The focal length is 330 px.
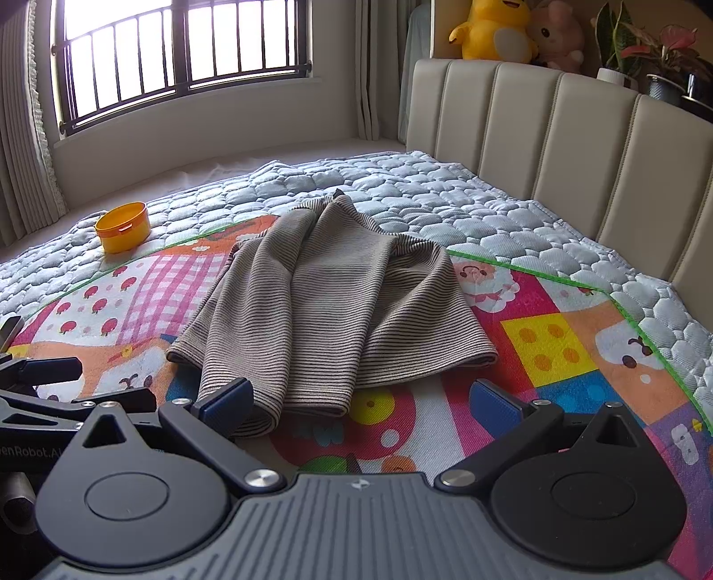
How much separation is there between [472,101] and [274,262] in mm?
716

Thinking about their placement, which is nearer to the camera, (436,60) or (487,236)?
(487,236)

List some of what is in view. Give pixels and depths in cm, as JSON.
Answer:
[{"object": "quilted bed", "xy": [469, 209], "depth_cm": 62.6}, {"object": "colourful mat", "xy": [557, 339], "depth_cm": 34.1}, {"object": "orange tub", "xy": [122, 226], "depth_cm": 49.9}, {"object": "brown-striped garment", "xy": [329, 308], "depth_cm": 36.1}]

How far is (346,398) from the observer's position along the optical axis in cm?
26.4

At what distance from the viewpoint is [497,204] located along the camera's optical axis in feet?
2.139

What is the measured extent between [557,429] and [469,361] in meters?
0.239

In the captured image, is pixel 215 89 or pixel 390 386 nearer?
pixel 390 386

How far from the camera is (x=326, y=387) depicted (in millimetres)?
278

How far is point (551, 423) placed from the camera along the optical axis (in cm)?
7.3

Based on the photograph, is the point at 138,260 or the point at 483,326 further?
the point at 138,260

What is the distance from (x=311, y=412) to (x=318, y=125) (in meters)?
1.713

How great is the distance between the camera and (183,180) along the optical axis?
1.206 meters

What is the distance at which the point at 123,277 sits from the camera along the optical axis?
0.431 meters

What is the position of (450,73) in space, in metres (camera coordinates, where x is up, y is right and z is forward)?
(0.653, 0.255, 0.761)

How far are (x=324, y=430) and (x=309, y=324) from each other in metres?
0.117

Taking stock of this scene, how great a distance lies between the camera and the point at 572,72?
0.769 meters

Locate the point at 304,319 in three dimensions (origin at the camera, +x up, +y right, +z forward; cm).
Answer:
(-1.7, -6.0, 34.8)

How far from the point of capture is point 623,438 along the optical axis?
6.4 cm
